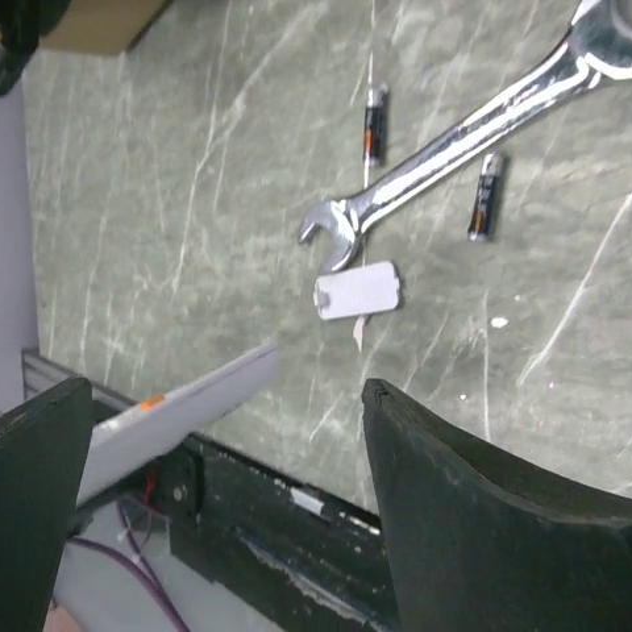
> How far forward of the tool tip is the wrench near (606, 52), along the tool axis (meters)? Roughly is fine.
About 0.15 meters
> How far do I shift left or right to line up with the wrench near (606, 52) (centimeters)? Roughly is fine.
Right by 15 centimeters
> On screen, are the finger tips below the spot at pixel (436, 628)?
No
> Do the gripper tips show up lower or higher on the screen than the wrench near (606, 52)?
Lower
